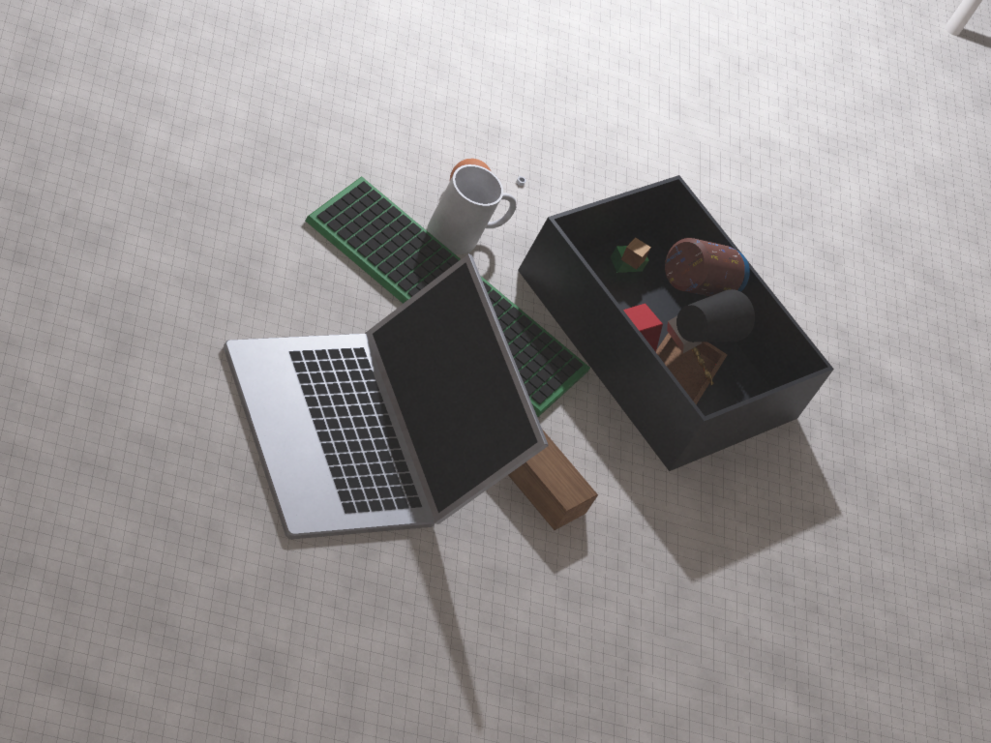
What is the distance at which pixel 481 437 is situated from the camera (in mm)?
3378

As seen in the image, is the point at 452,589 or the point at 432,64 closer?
the point at 452,589

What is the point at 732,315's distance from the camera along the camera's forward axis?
3.629 m

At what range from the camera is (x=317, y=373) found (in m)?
3.472

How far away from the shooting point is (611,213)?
3763mm

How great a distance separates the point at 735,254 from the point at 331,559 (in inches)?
31.41

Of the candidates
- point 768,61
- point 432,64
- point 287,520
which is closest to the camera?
point 287,520

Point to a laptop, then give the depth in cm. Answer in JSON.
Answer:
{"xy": [388, 413], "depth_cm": 347.5}

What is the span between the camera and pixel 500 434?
3.360 meters

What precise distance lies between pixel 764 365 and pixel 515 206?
0.433 m

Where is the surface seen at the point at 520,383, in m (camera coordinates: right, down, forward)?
(0.032, 0.016, 3.363)

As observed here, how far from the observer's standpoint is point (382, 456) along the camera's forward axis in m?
3.425

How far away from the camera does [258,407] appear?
11.160 feet

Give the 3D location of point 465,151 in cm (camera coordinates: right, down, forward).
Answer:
(-4.4, -32.8, 385.9)

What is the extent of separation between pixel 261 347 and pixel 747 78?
1.120 m

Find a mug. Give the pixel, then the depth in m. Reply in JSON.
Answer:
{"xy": [468, 208], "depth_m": 3.648}

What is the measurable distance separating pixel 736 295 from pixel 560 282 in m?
0.250

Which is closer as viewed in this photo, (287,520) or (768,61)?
(287,520)

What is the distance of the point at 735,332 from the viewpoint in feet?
11.953
